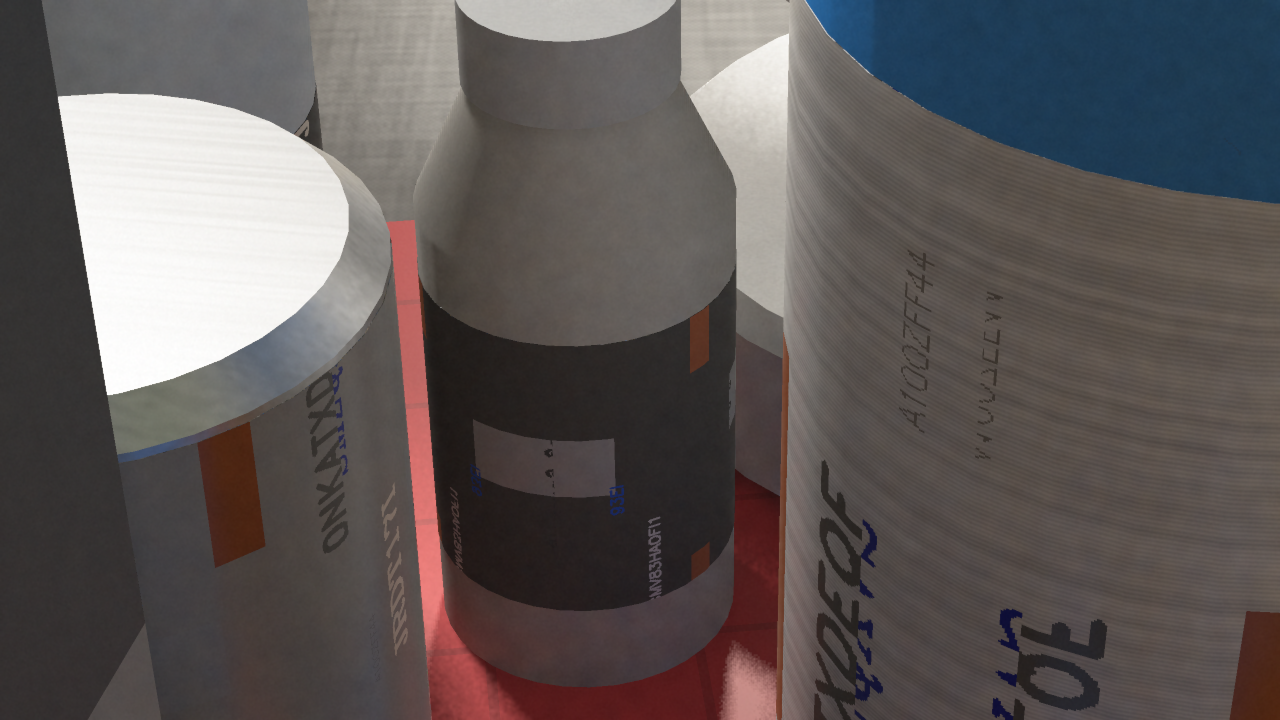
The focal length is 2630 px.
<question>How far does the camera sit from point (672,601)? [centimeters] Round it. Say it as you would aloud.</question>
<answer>thirty-nine centimetres</answer>
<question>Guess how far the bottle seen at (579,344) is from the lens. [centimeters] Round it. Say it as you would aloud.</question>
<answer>thirty-five centimetres</answer>
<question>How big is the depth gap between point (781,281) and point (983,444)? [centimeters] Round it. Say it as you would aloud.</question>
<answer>eighteen centimetres</answer>
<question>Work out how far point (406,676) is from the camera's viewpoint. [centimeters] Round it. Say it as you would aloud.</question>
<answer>twenty-nine centimetres</answer>
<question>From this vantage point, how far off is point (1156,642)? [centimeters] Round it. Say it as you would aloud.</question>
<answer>twenty-four centimetres</answer>
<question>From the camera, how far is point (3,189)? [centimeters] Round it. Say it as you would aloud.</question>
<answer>nineteen centimetres</answer>
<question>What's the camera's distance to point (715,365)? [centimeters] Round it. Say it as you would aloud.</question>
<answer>thirty-seven centimetres</answer>
